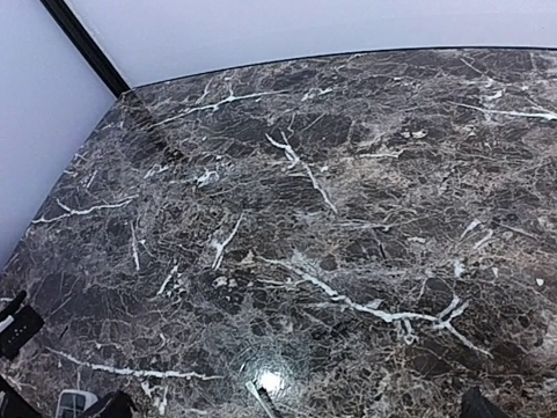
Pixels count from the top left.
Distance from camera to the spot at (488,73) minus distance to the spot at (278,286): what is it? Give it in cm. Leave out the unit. 5.8
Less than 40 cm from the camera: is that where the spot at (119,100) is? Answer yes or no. no
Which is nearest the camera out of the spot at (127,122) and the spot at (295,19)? spot at (295,19)
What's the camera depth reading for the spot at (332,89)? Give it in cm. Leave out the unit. 50.3
